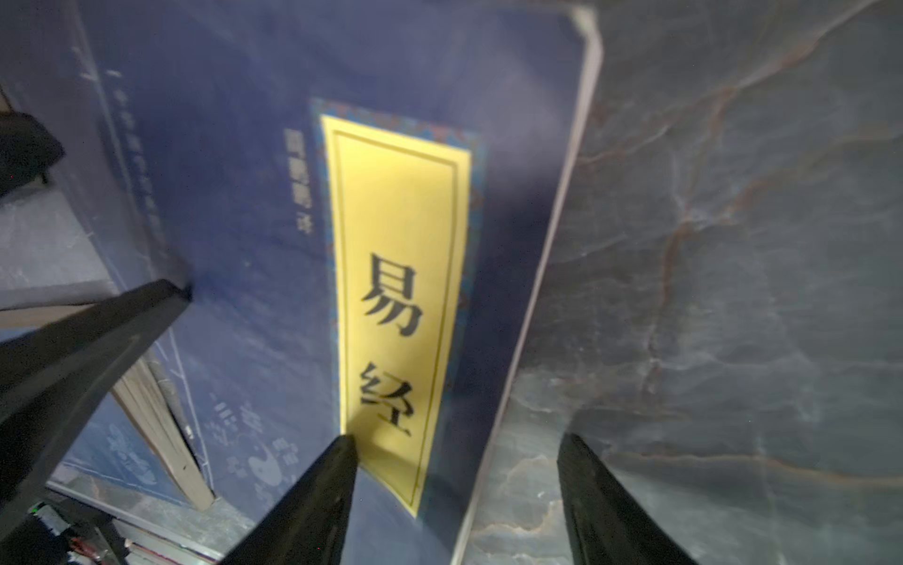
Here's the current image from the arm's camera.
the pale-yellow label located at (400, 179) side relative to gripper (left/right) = Left.
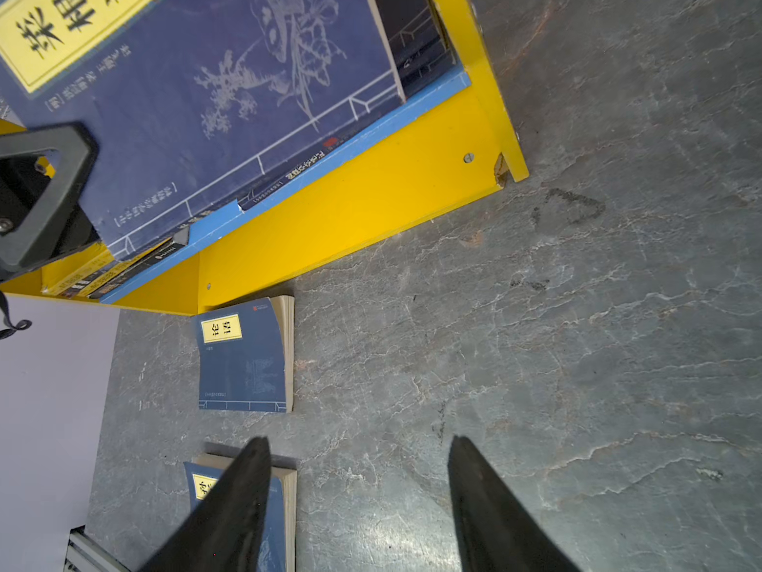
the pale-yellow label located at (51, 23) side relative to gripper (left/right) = Left.
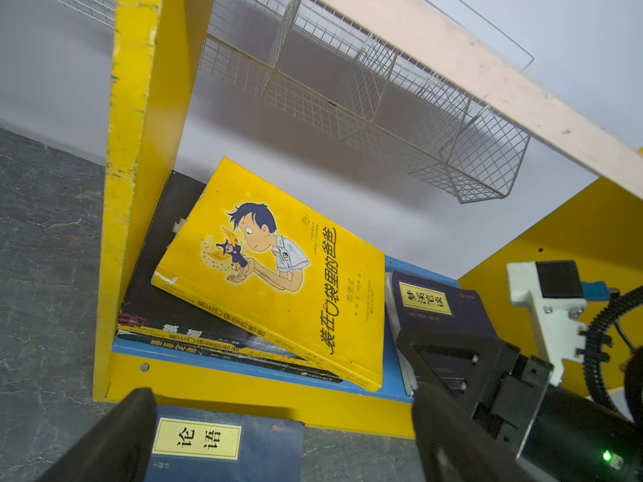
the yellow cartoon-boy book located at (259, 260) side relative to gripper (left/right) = Left.
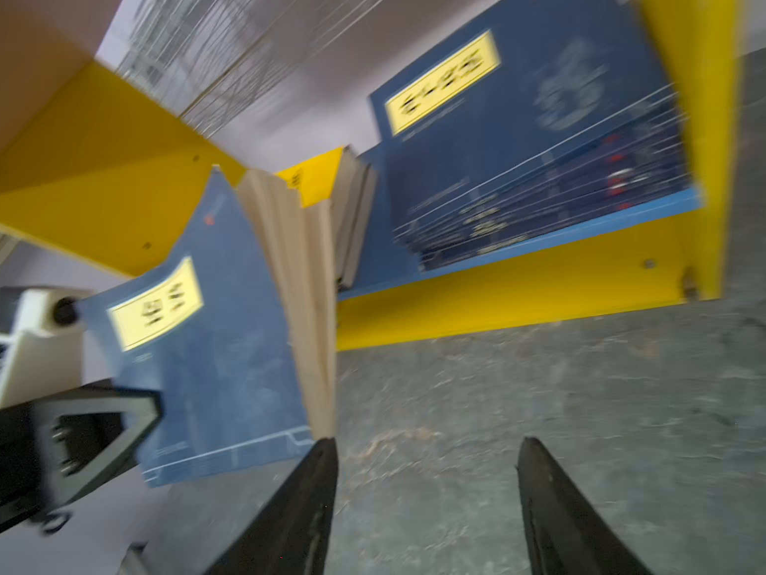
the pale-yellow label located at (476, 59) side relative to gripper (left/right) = Right.
